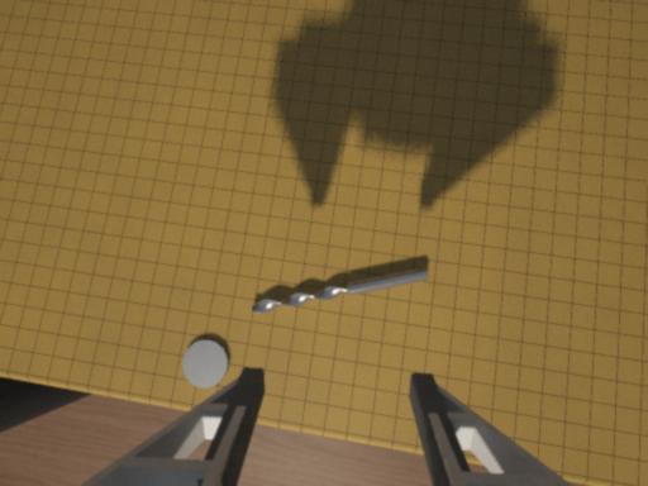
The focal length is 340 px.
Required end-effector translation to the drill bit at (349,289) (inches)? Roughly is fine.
0 in right / 0 in up / 2 in forward
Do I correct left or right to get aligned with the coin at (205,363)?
left
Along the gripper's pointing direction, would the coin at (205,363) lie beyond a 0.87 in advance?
yes
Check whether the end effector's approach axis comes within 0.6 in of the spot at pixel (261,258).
no
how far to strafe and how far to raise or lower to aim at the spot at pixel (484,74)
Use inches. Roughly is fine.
2 in right / 3 in up
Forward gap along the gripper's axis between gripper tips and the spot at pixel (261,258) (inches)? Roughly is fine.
about 2 in
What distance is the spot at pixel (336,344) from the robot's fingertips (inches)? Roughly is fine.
about 2 in
